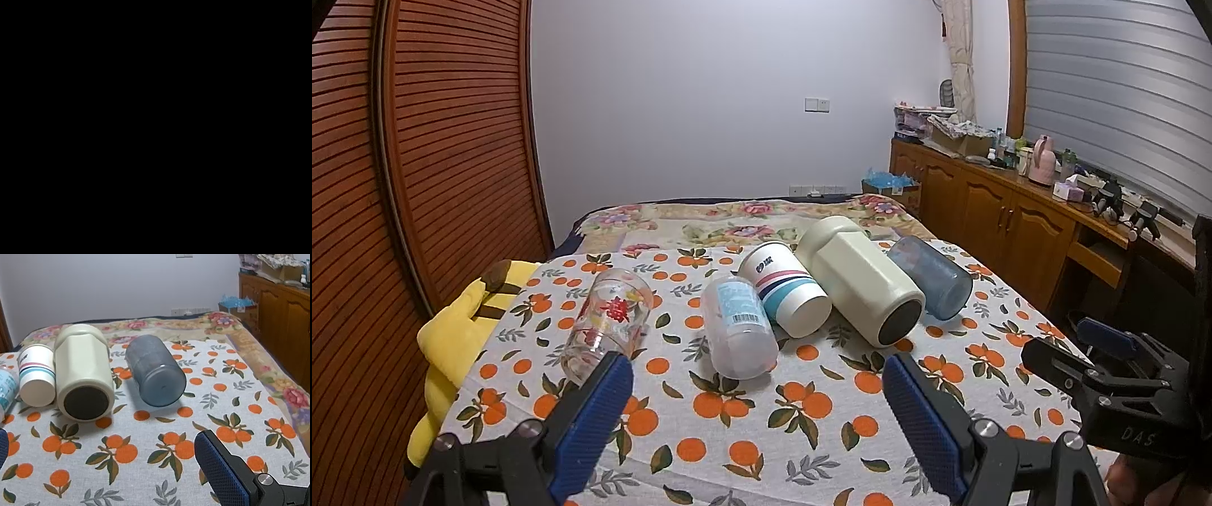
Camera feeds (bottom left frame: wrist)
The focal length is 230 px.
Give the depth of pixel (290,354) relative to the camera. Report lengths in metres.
1.444 m
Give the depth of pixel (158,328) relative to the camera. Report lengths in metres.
1.331 m
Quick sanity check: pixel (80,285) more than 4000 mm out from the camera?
no
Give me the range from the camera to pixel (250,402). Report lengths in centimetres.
30.1 cm
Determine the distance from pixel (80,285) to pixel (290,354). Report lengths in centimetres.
195.6 cm
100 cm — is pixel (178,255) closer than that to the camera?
no
